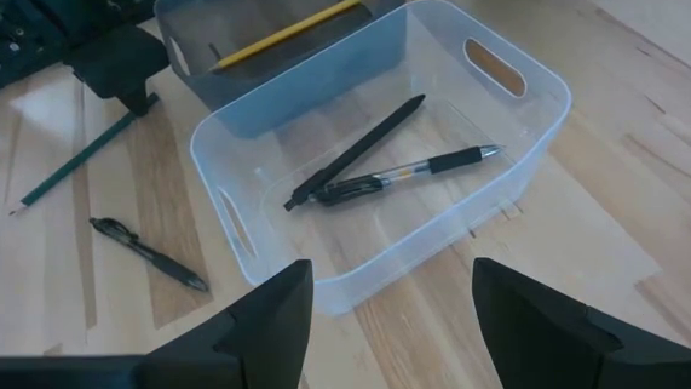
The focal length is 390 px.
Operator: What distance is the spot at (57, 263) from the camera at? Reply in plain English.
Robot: The spot at (57, 263) sits 327 mm from the camera.
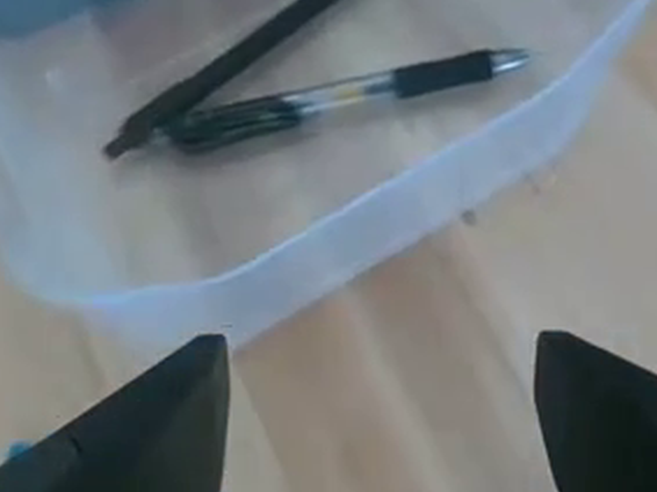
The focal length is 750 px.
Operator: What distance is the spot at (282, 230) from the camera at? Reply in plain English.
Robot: The spot at (282, 230) sits 267 mm from the camera.
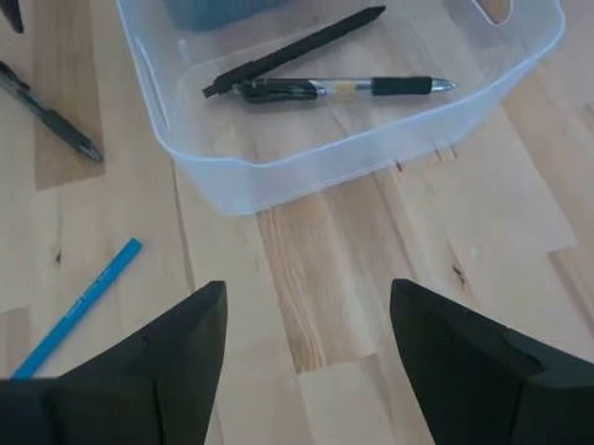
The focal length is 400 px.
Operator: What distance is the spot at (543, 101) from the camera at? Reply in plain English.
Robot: The spot at (543, 101) sits 276 mm from the camera.
